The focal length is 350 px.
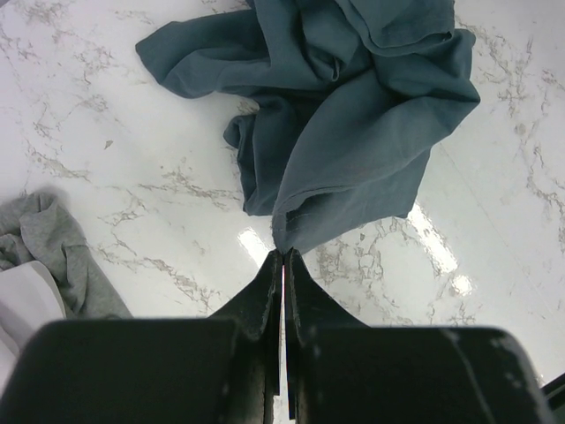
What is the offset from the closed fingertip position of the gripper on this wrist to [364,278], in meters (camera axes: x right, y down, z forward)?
(0.089, 0.056, 0.247)

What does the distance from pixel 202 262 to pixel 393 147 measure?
0.239m

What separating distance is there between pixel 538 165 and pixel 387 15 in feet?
0.813

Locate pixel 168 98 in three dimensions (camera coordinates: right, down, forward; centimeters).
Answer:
(-12.8, -12.2, 36.8)

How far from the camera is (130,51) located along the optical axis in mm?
361

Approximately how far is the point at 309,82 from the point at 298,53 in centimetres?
2.7

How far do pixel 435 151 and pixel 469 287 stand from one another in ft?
0.535

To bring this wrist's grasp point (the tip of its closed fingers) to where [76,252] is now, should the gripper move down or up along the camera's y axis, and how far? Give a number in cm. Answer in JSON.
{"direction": "down", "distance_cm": 2.4}

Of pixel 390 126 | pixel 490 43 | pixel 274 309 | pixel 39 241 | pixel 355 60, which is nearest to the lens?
pixel 274 309

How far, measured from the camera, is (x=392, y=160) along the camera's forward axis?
28.2 cm

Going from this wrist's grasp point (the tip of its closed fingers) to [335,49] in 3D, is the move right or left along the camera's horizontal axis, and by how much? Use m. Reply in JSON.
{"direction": "right", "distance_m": 0.042}

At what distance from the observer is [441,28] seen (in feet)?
0.916

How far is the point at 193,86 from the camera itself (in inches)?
13.20

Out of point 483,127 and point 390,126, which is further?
point 483,127

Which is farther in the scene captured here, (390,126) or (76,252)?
(76,252)

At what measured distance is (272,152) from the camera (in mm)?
341

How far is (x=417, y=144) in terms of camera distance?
0.982 feet

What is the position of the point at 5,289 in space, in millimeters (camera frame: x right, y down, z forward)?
(-286, 77, 347)

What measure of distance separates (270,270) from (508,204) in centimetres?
37.4

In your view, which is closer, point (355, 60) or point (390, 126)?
point (390, 126)

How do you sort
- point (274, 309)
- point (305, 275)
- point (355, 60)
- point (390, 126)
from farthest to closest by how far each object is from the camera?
point (355, 60) > point (390, 126) > point (305, 275) > point (274, 309)

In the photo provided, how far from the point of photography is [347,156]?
0.252 meters

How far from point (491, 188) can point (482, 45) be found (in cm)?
15.4

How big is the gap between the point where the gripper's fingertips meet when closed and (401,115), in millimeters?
206

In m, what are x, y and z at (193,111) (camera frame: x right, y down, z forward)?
(-0.101, -0.109, 0.370)

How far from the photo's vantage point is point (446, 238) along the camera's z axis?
392 mm

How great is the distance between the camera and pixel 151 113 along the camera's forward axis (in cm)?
36.9
